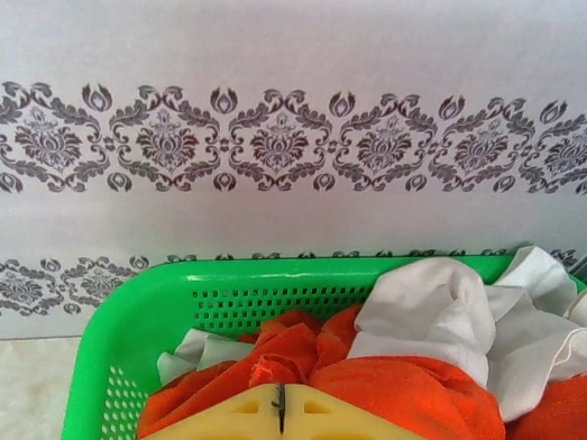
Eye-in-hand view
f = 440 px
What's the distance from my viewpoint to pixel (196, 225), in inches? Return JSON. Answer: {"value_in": 11.2}
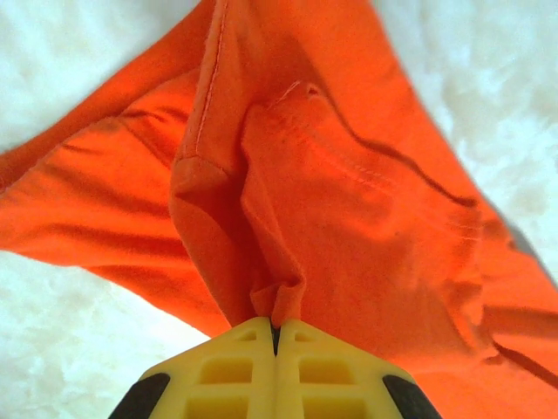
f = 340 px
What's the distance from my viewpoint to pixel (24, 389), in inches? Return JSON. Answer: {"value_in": 7.3}
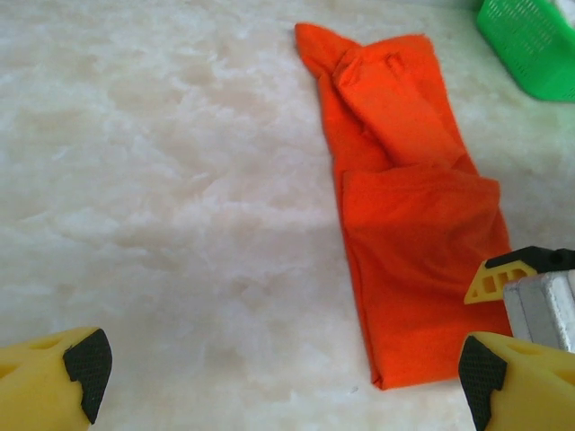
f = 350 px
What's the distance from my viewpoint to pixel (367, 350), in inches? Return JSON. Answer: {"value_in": 10.4}
